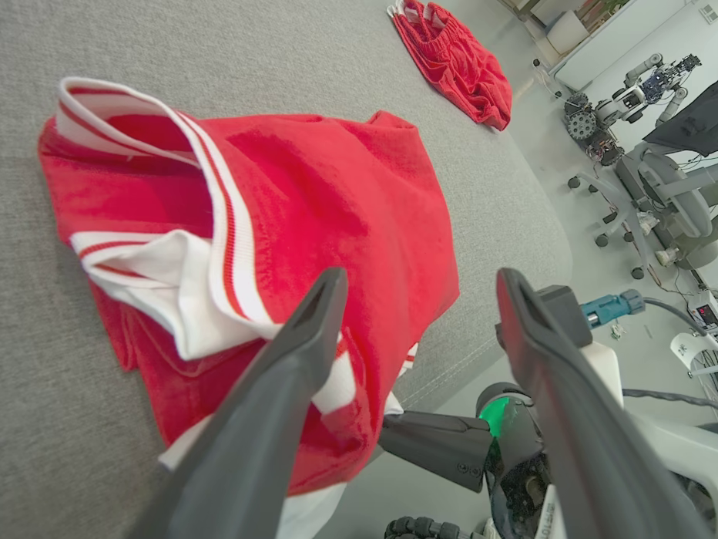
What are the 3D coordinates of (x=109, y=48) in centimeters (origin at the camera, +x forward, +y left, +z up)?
(17.7, 11.4, 10.1)

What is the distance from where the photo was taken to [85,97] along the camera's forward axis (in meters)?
0.12

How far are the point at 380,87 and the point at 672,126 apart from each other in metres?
1.76

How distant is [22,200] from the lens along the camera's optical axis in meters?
0.14

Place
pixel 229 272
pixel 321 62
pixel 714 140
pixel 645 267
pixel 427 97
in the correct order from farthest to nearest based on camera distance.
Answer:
pixel 645 267 → pixel 714 140 → pixel 427 97 → pixel 321 62 → pixel 229 272

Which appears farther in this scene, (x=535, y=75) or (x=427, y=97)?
(x=535, y=75)

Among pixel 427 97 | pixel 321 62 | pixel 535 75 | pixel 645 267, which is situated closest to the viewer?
pixel 321 62

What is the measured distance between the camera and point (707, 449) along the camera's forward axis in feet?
0.48

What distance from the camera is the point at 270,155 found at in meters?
0.16

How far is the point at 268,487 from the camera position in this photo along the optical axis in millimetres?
64

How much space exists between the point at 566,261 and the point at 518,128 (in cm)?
171.8

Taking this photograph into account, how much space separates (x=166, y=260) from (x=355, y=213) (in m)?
0.07

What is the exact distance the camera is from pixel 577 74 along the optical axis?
288.7 centimetres

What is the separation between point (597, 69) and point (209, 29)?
368.4 cm

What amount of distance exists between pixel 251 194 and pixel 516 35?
3.72m

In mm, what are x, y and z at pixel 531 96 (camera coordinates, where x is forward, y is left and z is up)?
(2360, -1163, 1177)

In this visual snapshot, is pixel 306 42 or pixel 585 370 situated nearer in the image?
pixel 585 370

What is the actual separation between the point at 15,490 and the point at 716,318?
3.03 meters

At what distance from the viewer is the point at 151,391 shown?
0.457ft

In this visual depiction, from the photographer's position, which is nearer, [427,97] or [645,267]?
[427,97]

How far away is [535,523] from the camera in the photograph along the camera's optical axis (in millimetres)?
140

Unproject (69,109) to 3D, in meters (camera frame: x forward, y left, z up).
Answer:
(0.118, 0.087, 0.048)

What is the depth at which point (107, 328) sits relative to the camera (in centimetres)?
14.2
